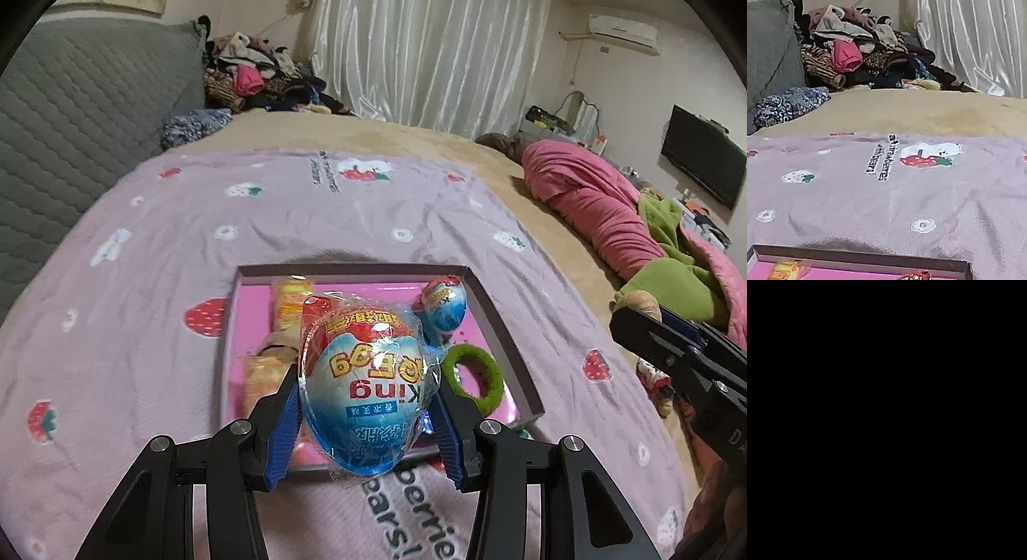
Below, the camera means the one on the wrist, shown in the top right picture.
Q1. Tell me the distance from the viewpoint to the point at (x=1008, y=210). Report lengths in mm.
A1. 499 mm

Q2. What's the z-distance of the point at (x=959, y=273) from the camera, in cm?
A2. 36.2 cm

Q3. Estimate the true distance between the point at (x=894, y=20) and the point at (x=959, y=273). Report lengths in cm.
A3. 244.4 cm

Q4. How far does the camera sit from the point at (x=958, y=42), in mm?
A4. 2289 mm

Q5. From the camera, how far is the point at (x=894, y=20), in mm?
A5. 2513 mm

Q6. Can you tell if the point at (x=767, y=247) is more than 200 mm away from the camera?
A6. Yep

